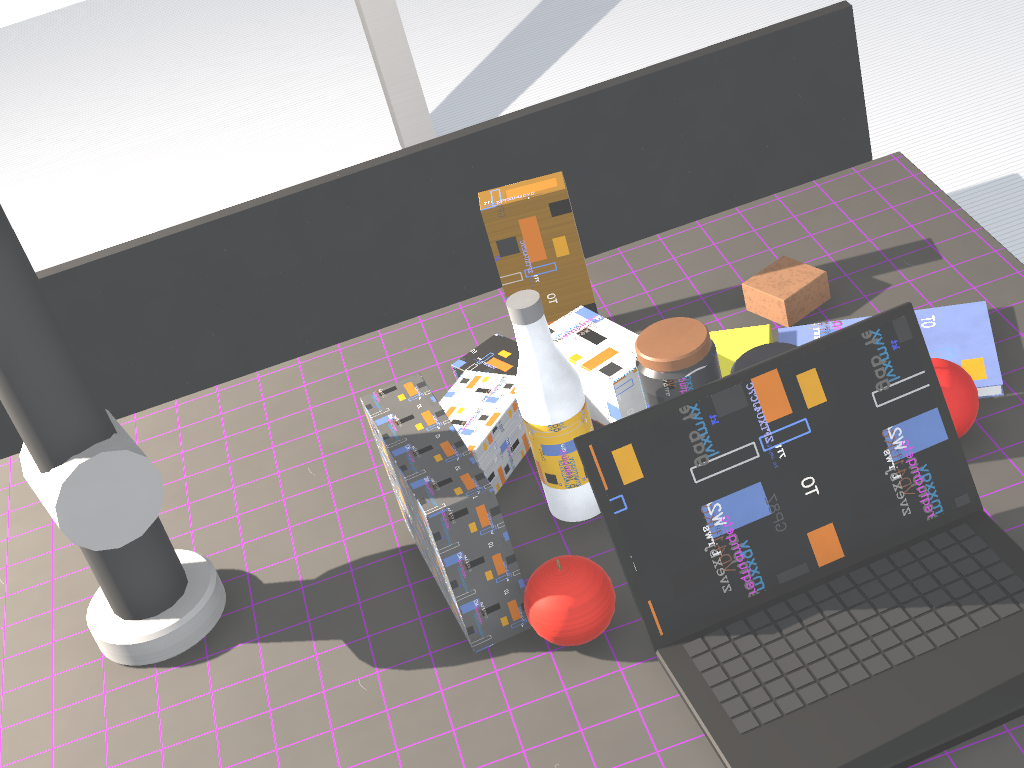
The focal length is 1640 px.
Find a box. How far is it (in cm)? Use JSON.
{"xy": [538, 243], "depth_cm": 169.1}
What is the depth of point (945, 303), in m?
1.663
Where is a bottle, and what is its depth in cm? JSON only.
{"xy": [551, 410], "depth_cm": 145.2}
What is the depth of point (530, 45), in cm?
444.7
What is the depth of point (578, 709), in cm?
133.3
